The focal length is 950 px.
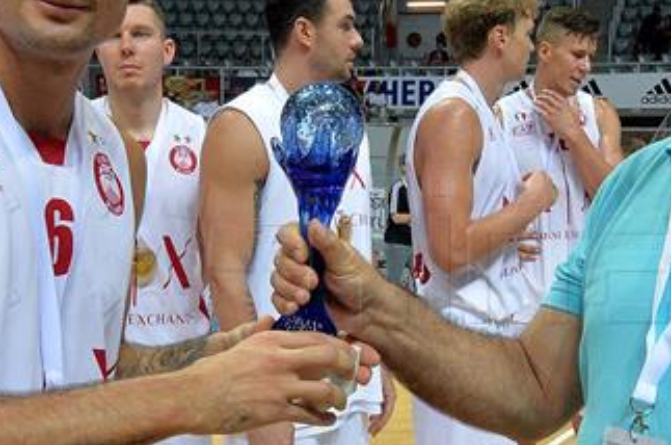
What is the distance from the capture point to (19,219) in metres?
1.40

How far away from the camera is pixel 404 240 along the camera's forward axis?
23.9 feet

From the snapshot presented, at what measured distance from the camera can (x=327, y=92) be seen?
161cm

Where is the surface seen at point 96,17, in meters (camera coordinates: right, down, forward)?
(-0.37, -0.32, 1.49)

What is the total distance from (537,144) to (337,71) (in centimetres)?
99

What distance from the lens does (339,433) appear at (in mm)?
2850

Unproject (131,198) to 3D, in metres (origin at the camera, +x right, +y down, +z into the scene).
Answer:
(-0.37, -0.04, 1.75)

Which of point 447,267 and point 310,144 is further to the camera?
point 447,267

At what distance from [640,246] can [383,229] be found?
7.16m

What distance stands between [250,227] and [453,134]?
76 cm

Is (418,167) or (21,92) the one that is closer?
(21,92)

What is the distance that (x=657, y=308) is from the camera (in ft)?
4.14

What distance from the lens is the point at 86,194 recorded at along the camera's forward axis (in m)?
1.54

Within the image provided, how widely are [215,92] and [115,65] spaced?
12.0 metres

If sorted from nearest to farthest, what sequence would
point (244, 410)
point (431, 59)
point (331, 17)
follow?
1. point (244, 410)
2. point (331, 17)
3. point (431, 59)

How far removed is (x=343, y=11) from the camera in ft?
9.61

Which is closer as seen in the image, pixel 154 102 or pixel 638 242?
pixel 638 242

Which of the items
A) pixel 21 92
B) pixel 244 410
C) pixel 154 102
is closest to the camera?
pixel 244 410

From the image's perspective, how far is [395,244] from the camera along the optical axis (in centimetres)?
771

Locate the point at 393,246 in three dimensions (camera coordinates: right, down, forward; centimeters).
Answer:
(50, 21, 811)

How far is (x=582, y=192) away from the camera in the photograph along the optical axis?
370 cm

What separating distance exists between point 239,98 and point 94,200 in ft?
4.22

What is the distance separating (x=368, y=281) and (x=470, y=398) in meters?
0.25
